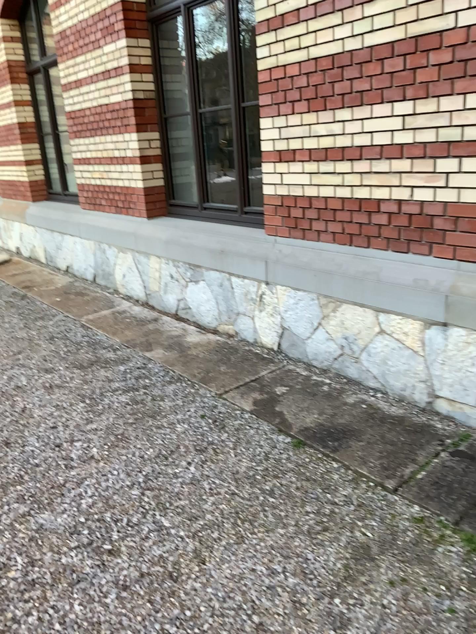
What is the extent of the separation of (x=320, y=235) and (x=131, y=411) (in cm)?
160

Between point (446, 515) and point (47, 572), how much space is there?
159cm

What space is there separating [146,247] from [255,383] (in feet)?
6.50

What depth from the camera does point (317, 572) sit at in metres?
1.90

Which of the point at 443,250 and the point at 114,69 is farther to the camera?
the point at 114,69

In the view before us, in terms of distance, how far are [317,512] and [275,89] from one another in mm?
2467

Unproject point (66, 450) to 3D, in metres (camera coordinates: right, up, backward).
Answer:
(-0.91, -0.75, -2.81)

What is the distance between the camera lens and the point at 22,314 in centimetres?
484

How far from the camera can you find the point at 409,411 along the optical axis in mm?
2855

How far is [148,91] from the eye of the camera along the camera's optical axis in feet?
15.5

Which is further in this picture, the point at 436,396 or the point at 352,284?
the point at 352,284

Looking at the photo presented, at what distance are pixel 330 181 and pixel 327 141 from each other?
0.23 meters

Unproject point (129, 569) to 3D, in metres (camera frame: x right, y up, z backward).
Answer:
(-0.41, -0.98, -1.98)

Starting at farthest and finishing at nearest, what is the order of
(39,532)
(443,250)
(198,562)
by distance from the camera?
(443,250) → (39,532) → (198,562)

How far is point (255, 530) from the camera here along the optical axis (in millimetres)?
2127

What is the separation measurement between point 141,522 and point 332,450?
98 centimetres

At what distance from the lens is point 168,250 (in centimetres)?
453

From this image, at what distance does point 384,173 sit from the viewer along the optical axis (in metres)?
2.84

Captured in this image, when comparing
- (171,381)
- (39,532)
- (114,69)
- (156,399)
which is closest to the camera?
(39,532)

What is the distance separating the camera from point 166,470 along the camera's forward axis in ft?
8.41

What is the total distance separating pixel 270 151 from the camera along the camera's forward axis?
3.42 m

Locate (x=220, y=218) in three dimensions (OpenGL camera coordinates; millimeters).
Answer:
(-149, 846, -4809)

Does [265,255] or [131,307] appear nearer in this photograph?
[265,255]
